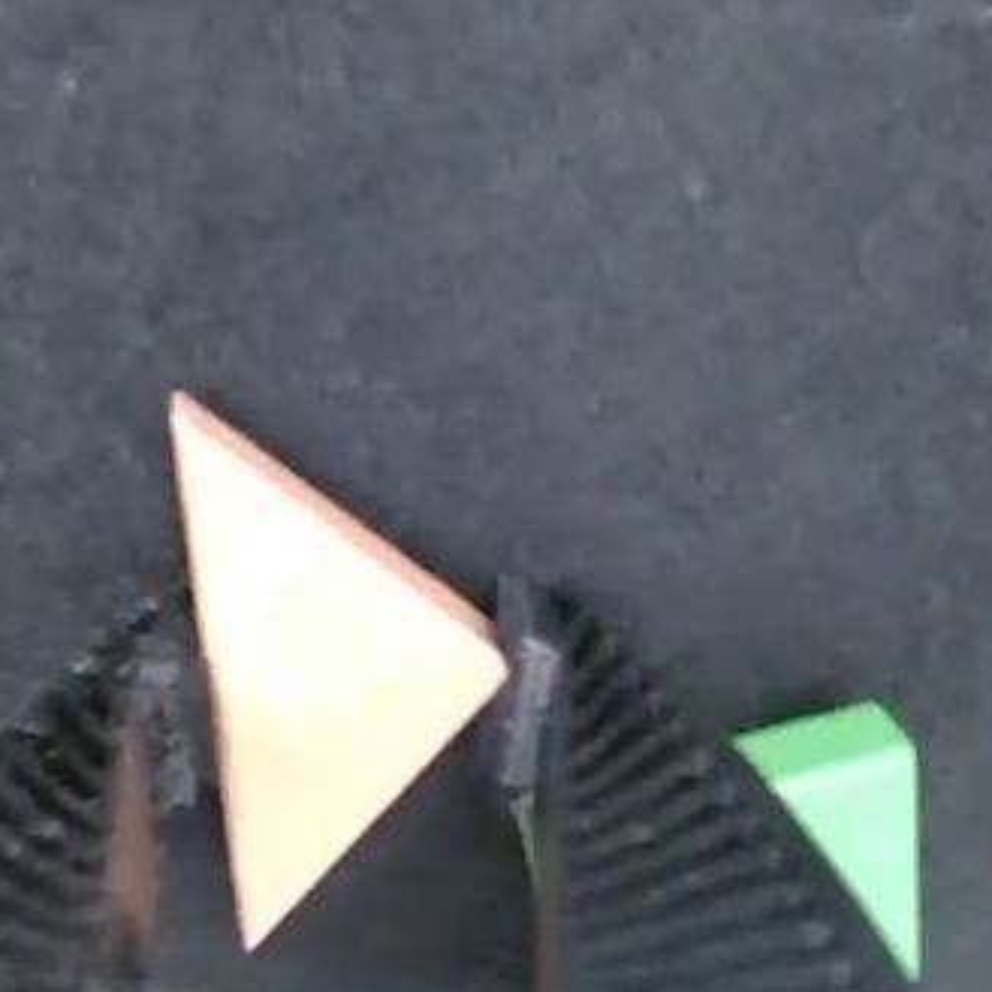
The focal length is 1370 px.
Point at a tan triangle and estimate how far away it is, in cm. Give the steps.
Pixel: (351, 664)
Edges: (209, 671), (487, 632)
Span in pixels = √((487 − 209)² + (671 − 632)²) = 281 px
True span ≈ 2.4 cm
Depth = focal length × true span ÷ span in pixels = 1370 × 2.4 ÷ 281 = 11.7 cm
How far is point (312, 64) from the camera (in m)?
0.11
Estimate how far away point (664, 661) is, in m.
0.14
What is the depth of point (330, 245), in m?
0.12
